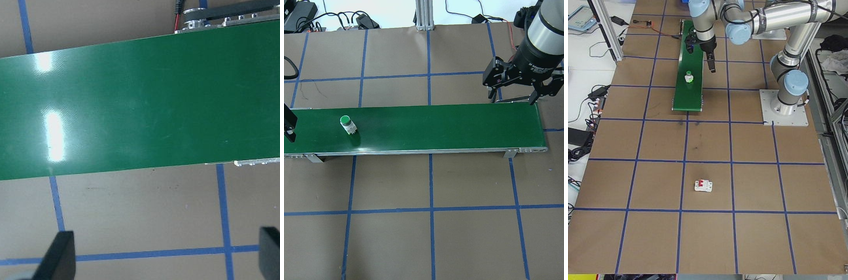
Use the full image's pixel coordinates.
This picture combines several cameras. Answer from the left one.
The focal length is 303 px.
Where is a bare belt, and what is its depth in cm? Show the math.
Position in the image: (127, 109)
Edge pixels: (110, 43), (120, 170)
Span in pixels = sqrt((120 - 110)^2 + (170 - 43)^2) = 127 px
Actual span: about 14.6 cm
Distance = focal length * actual span / span in pixels = 303 * 14.6 / 127 = 34.8 cm
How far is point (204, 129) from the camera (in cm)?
34.1
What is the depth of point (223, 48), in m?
0.33
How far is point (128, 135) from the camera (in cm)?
35.2
